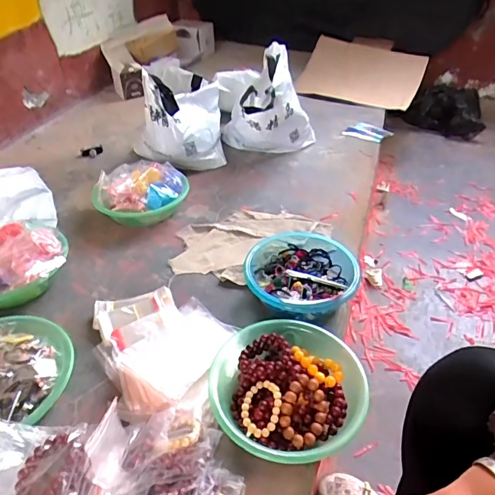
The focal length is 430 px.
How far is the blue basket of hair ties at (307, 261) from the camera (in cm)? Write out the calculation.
Edge pixels: (243, 275), (361, 275)
Real size ~ 24.4 cm
Size in the image = 361 - 243 = 118 px
Depth = focal length * real size / size in the image = 430 * 24.4 / 118 = 88.9 cm
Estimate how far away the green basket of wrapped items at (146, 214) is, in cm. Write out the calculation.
Edge pixels: (91, 201), (189, 191)
Real size ~ 25.3 cm
Size in the image = sqrt((189 - 91)**2 + (201 - 191)**2) = 99 px
Depth = focal length * real size / size in the image = 430 * 25.3 / 99 = 109.9 cm
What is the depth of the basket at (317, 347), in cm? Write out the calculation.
Edge pixels: (209, 391), (369, 392)
Real size ~ 25.4 cm
Size in the image = sqrt((369 - 209)**2 + (392 - 391)**2) = 160 px
Depth = focal length * real size / size in the image = 430 * 25.4 / 160 = 68.3 cm
